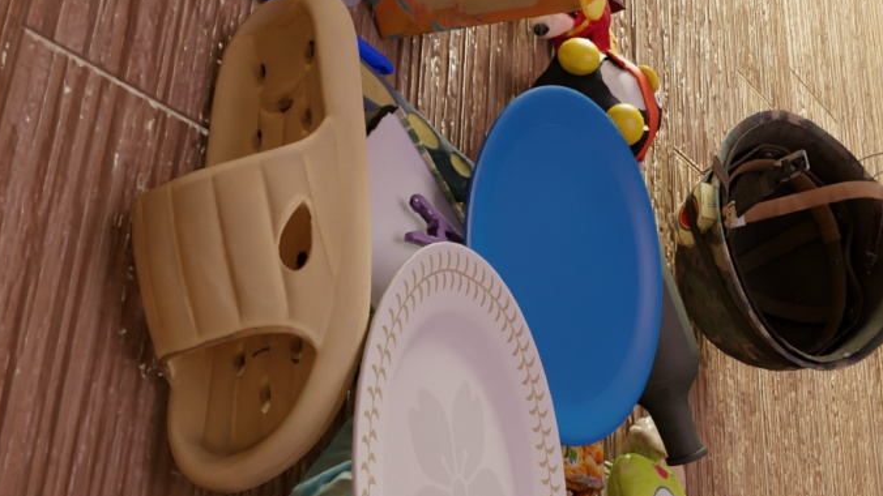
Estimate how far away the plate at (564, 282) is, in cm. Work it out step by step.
Opposite edges: (503, 109), (639, 400)
Physical size: about 20.3 cm
Size in pixels = sqrt((639 - 503)^2 + (400 - 109)^2) = 321 px
Focal length: about 1200 px
Depth = focal length * physical size / size in pixels = 1200 * 20.3 / 321 = 75.9 cm
